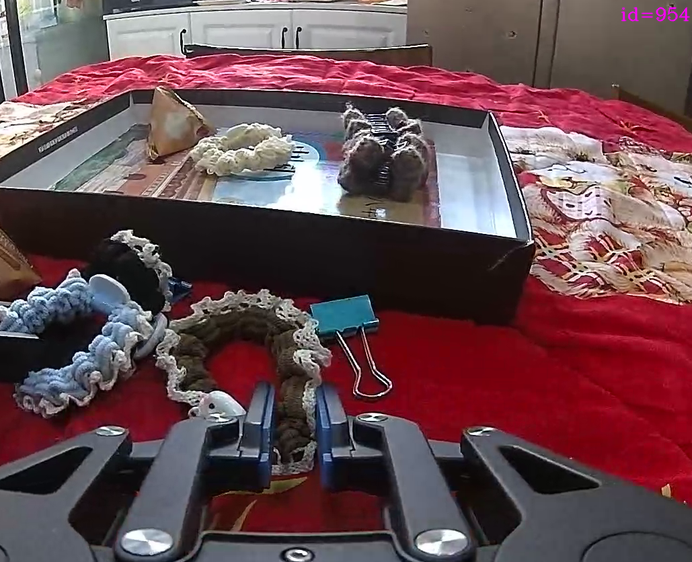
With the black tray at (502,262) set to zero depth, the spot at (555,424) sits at -0.03 m.
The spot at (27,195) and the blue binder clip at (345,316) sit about 0.18 m from each other.
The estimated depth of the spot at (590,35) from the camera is 1.22 m.
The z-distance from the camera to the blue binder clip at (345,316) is 0.21 m.
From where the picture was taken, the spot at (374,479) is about 0.09 m away.
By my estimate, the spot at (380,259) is 0.21 m from the camera.
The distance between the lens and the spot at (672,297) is 0.24 m.
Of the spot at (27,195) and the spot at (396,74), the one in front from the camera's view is the spot at (27,195).
